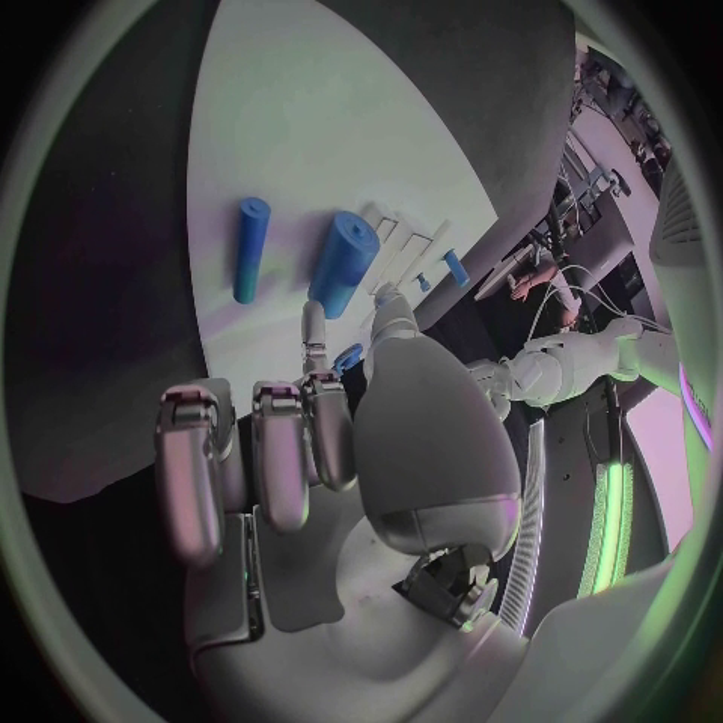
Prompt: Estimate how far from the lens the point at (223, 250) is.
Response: 0.089 m

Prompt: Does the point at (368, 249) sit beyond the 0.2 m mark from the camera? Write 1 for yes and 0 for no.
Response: 0

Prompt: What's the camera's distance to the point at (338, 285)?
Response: 0.131 m

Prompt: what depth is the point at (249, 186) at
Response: 0.072 m

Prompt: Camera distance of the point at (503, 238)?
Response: 0.380 m

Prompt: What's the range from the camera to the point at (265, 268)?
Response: 0.119 m

